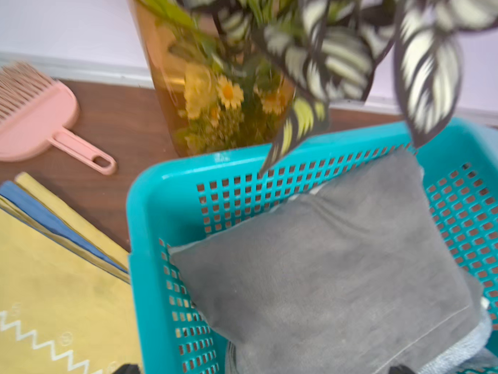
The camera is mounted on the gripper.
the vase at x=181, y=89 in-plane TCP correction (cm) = 7.6 left, 8.5 up
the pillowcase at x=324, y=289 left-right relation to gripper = right
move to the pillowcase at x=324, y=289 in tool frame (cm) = 5.2 right, 5.8 down, 9.9 forward
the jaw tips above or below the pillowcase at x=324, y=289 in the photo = below
